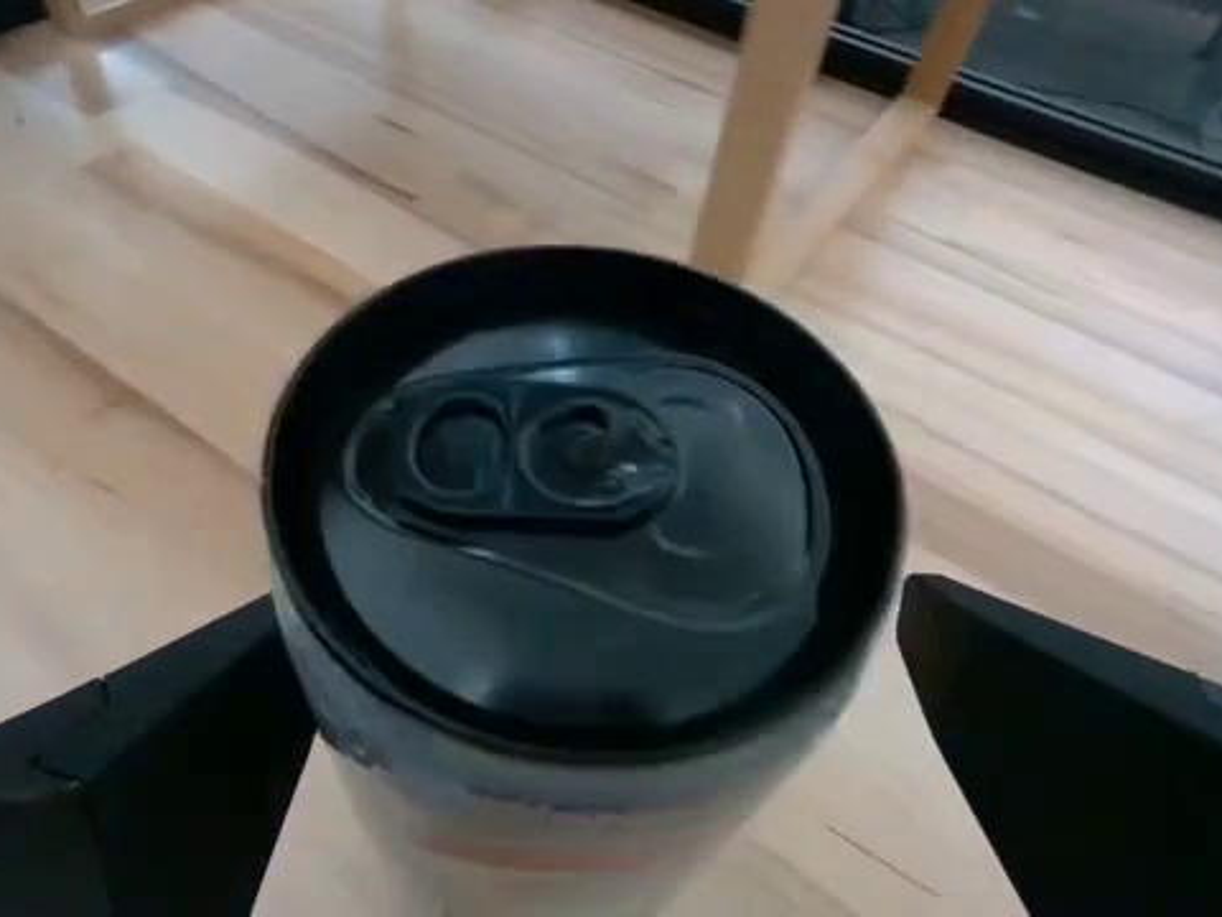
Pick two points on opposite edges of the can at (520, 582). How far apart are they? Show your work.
Physical span: about 6.2 cm
Edge pixels: (276, 582), (892, 582)
Span in pixels = 892 - 276 = 616 px
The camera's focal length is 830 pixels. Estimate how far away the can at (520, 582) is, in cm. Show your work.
Distance from the camera = focal length * physical span / span in pixels = 830 * 6.2 / 616 = 8.4 cm
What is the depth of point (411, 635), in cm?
8.1
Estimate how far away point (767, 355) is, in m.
0.097
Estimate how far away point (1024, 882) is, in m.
0.085
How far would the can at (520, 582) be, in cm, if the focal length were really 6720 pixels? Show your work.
Distance from the camera = focal length * physical span / span in pixels = 6720 * 6.2 / 616 = 67.6 cm
